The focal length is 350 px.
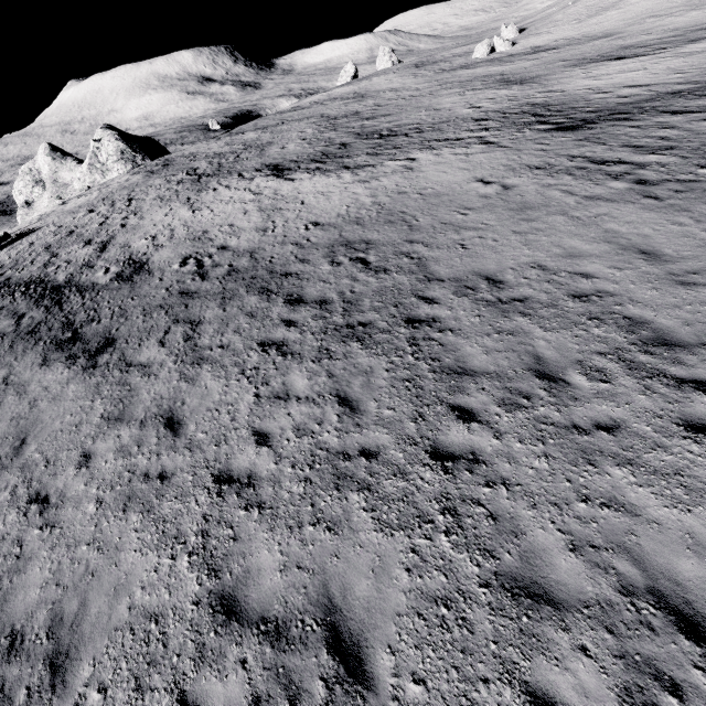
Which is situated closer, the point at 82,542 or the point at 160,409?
the point at 82,542

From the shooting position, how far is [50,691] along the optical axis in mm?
4715

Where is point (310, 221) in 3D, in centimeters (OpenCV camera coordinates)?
(-205, -635, 1702)

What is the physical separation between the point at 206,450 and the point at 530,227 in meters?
12.1

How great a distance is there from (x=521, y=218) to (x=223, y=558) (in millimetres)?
13542

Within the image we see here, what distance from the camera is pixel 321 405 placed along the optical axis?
7.70 m

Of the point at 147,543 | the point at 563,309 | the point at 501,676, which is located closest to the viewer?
the point at 501,676

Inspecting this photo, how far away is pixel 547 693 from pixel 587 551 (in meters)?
1.72

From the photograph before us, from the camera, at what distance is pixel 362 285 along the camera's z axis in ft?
37.2

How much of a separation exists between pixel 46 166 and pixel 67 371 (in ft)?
179

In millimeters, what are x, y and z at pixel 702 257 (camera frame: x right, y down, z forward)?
(8948, -2445, 9047)

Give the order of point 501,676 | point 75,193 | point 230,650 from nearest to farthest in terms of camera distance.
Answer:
point 501,676 → point 230,650 → point 75,193

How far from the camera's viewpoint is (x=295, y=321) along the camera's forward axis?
10.5m

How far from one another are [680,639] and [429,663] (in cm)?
280

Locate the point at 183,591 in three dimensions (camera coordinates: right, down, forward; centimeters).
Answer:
(-256, 361, 534)

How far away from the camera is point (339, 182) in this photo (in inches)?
840

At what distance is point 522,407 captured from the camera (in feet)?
21.9

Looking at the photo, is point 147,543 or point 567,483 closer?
point 567,483

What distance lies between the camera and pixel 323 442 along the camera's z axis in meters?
6.93

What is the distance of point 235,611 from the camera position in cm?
500

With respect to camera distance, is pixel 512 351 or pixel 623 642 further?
pixel 512 351

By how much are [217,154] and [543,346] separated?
140ft

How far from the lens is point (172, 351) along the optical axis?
10539 millimetres
